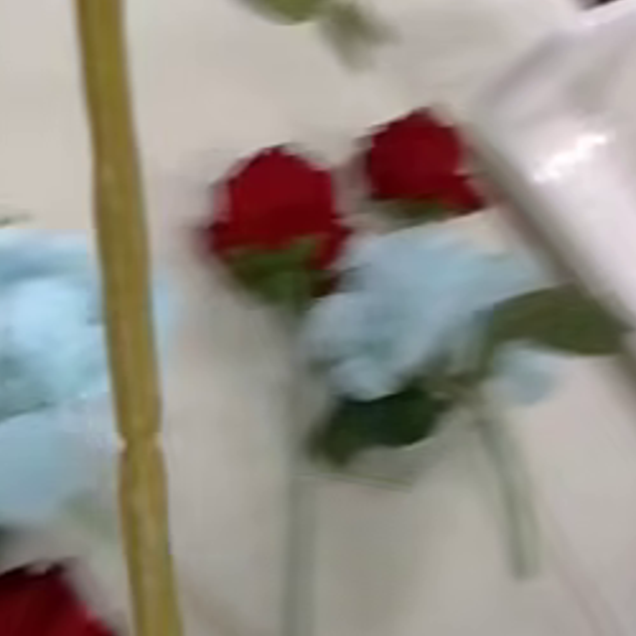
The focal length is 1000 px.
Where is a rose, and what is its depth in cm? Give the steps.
Location: (418, 161)
Edge pixels: (367, 187), (464, 155)
Apparent span = √((464 - 367)² + (187 - 155)²) = 102 px
Real span ≈ 6.8 cm
Distance from the camera = focal length · real span / apparent span = 1000 · 6.8 / 102 = 66.7 cm
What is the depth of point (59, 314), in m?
0.359
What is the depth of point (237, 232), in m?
0.539
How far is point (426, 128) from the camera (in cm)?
66.4
